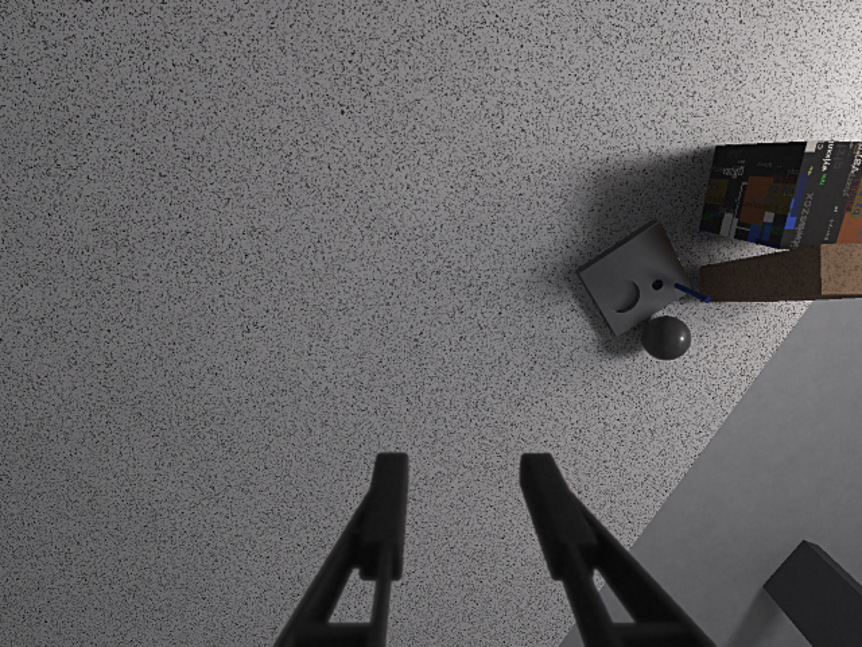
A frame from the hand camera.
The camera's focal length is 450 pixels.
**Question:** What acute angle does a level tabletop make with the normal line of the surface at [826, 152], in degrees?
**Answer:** ~90 degrees

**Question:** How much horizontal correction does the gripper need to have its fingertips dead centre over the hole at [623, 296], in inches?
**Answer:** ~7.0 inches

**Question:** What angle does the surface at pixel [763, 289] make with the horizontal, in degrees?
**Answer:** ~90 degrees

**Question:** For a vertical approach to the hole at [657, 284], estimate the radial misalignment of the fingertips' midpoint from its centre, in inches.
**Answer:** ~8.1 inches

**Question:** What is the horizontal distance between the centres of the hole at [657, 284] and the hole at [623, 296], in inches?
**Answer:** ~1.2 inches

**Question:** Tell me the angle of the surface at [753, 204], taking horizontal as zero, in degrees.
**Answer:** ~90 degrees

